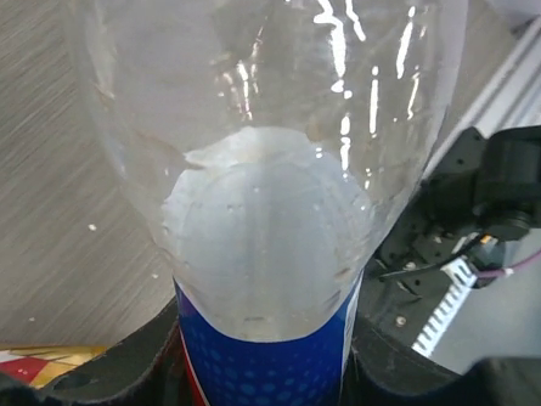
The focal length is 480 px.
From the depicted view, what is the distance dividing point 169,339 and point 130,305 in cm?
29.8

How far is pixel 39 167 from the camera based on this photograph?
36.5 centimetres

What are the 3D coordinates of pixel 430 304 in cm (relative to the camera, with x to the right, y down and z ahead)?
(16.4, 10.4, 48.1)

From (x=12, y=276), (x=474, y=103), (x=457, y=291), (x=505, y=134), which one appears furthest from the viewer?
(x=474, y=103)

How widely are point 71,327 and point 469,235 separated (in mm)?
395

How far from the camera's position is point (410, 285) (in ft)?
1.54

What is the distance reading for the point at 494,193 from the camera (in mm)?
391

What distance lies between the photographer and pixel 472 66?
56.3 centimetres

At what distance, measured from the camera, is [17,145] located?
362 mm

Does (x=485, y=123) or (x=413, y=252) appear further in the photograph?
(x=485, y=123)

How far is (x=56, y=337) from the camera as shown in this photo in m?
0.35

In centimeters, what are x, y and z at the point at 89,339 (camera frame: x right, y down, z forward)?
(-13.8, 10.4, 35.8)

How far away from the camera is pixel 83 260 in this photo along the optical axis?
36.6 centimetres

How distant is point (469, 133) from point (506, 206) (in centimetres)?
17.0

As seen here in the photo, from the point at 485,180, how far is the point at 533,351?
10.15 inches

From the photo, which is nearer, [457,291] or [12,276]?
[12,276]

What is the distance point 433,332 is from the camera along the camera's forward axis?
479mm

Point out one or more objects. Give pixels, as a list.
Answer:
- clear bottle [259,122]
